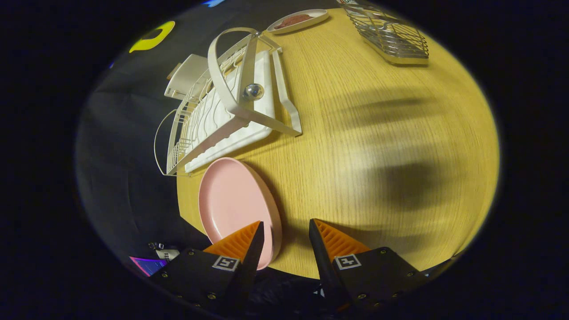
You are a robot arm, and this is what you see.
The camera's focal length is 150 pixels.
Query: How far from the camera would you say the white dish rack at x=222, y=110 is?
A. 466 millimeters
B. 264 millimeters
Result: B
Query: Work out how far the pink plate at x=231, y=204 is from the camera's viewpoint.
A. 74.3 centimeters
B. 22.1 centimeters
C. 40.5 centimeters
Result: B
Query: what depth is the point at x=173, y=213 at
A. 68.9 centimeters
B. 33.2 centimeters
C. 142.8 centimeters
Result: A
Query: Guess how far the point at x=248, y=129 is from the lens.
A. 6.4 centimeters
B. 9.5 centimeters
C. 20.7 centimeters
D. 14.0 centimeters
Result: C
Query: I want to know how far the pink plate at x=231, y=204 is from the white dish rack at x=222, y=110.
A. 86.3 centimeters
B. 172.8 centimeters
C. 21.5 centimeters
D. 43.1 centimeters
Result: C
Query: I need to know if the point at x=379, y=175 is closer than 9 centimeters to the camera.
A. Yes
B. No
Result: B
